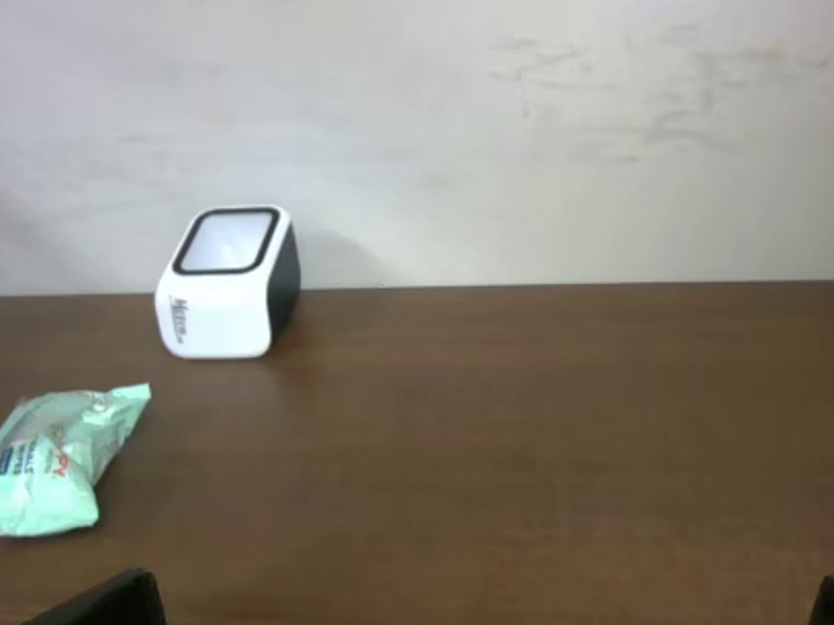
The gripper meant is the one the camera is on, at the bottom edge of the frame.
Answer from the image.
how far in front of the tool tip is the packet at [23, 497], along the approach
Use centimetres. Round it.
21 centimetres.
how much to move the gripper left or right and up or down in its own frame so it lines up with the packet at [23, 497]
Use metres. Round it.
Left by 0.24 metres, down by 0.13 metres.
